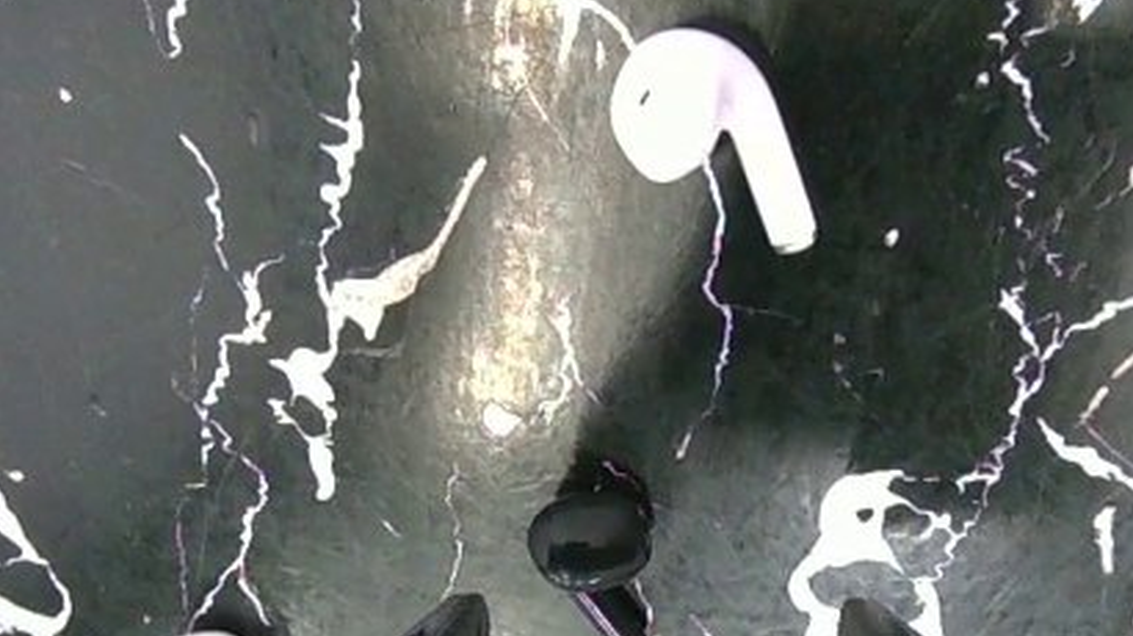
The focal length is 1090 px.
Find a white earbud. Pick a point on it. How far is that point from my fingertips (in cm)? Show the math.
Where the fingertips would meet: pixel (655, 623), depth ≈ 14.9 cm
White earbud: pixel (692, 89), depth ≈ 12.5 cm
Forward = object depth - fingertip depth = 12.5 - 14.9 = -2.4 cm
Right of the fingertips ≈ 0.5 cm
Down from the fingertips ≈ -6.5 cm
Distance = √(forward² + right² + down²) = √((-2.4)² + 0.5² + (-6.5)²) = 6.9 cm
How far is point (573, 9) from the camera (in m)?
0.135
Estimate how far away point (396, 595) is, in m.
0.185
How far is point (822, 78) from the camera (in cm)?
13.3
